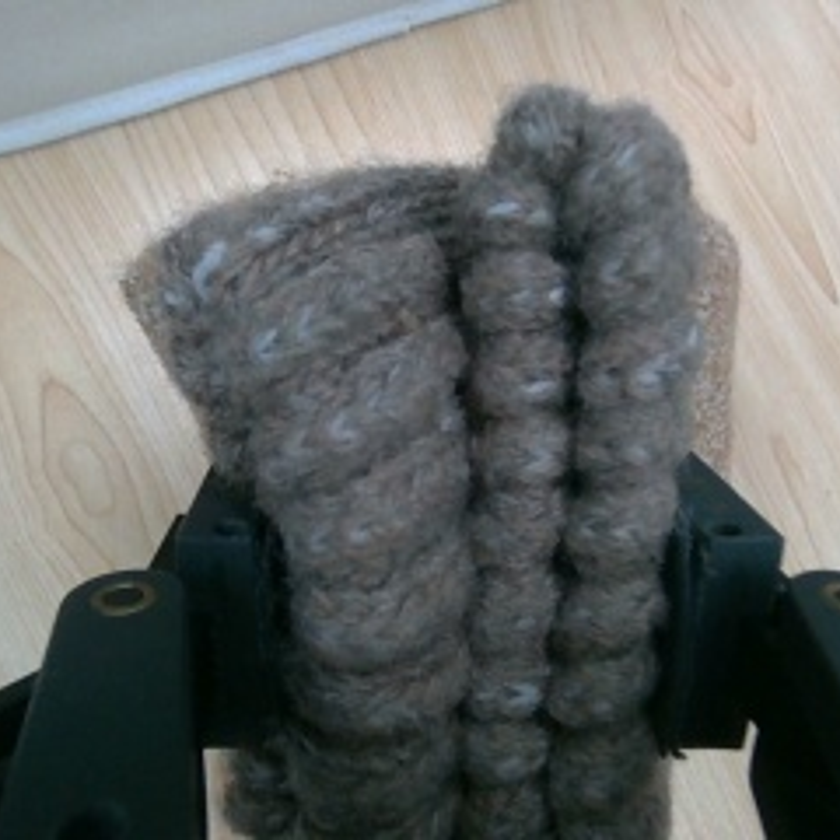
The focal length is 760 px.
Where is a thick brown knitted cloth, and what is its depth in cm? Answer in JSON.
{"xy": [421, 323], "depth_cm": 7.9}
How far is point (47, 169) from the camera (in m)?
0.24
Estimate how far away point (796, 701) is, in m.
0.07
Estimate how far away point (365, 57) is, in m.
0.27
